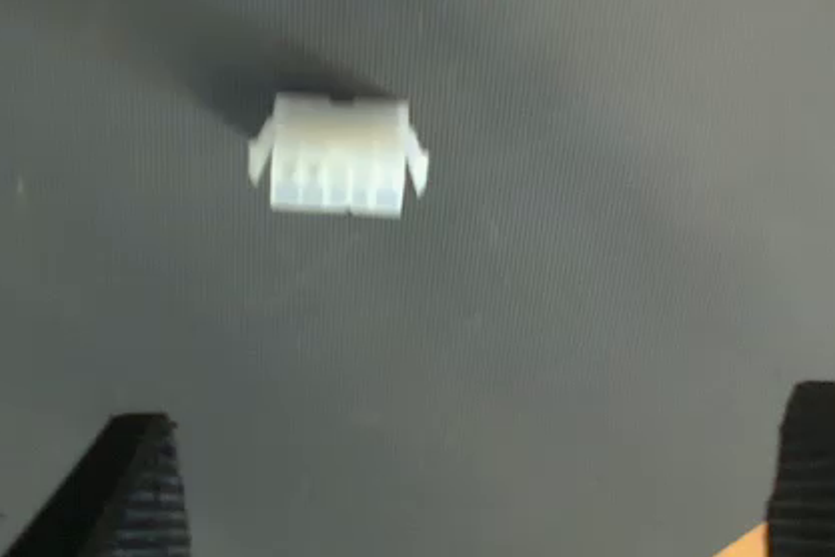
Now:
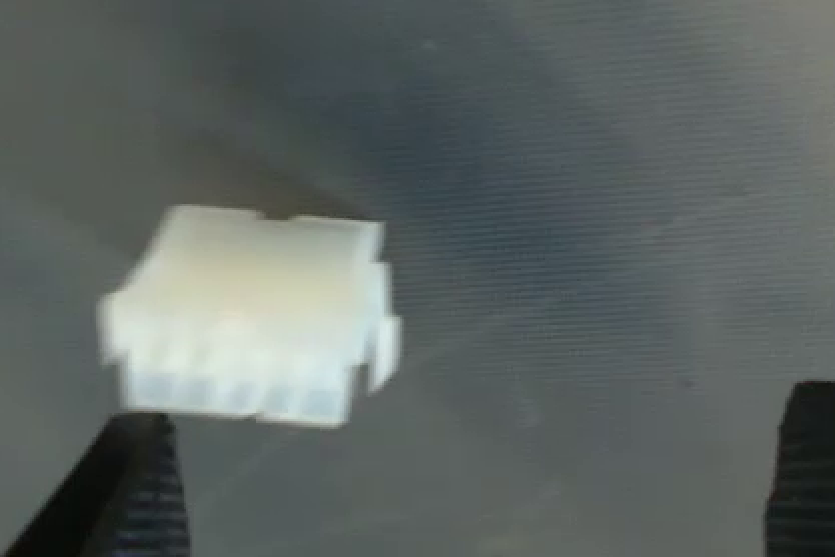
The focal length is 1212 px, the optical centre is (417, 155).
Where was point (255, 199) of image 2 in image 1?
[326, 89]
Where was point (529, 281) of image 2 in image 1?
[497, 141]
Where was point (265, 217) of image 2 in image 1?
[332, 101]
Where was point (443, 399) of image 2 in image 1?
[438, 223]
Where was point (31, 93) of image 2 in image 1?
[187, 19]
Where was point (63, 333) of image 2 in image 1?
[188, 184]
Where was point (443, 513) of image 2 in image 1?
[433, 304]
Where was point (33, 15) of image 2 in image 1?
out of view
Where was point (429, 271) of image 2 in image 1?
[434, 136]
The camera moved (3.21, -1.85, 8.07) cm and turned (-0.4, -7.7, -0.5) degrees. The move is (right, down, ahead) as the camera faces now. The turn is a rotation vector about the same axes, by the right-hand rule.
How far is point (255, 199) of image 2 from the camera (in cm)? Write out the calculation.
In image 1: (326, 89)
Lens distortion: small
With the camera's turn undone = (326, 89) rotated by (0.4, 7.7, 0.5) degrees = (490, 80)
Disparity in x = 490 - 255 = 235 px
Pixels from centre = 490 - 417 = 73 px
Depth = (focal length * move right - pixels from centre * move ahead) / disparity = (1212 * 3.21 - 73 * 8.07) / 235 = (3890.52 - 589.11) / 235 = 3301.41 / 235 = 14.0 cm
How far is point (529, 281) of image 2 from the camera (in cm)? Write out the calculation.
In image 1: (497, 141)
Lens distortion: small
With the camera's turn undone = (497, 141) rotated by (0.4, 7.7, 0.5) degrees = (663, 134)
Disparity in y = 134 - 281 = -147 px
Pixels from centre = 134 - 155 = -21 px
Depth = (focal length * move down - pixels from centre * move ahead) / disparity = (1212 * (-1.85) - (-21) * 8.07) / (-147) = (-2242.2 - (-169.47)) / (-147) = -2072.73 / (-147) = 14.1 cm
